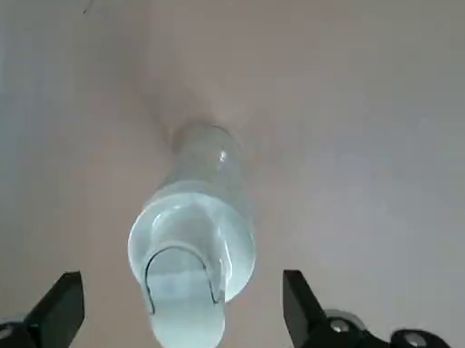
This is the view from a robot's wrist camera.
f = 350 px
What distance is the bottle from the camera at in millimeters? Approximately 137 mm.
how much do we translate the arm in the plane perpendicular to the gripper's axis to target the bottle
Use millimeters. Right by 3 mm, then up by 21 mm.
